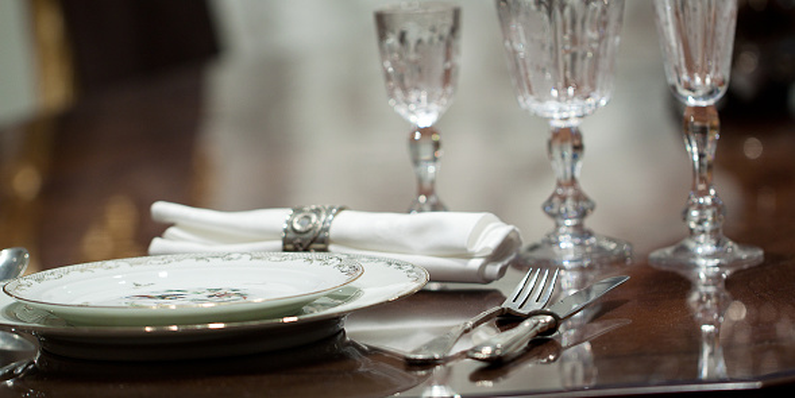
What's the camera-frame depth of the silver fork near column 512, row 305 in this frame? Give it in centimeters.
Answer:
94.4 centimeters
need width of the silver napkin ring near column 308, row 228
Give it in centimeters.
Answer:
3.5 centimeters
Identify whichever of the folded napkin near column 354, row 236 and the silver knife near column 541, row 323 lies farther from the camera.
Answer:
the folded napkin
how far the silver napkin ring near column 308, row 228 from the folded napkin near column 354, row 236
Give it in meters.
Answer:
0.037 meters
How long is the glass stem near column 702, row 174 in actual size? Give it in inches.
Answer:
3.6 inches
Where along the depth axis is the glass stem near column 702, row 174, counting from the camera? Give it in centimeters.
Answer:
113.1 centimeters
